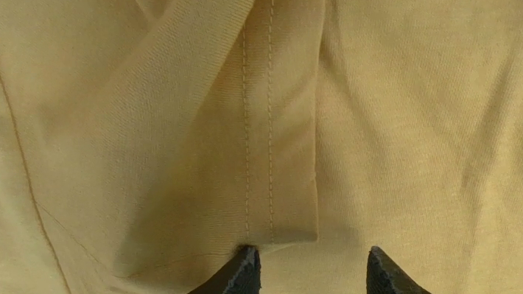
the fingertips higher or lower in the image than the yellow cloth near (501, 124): lower
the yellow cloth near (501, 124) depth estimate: 0.145 m
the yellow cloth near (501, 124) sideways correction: 0.057 m right
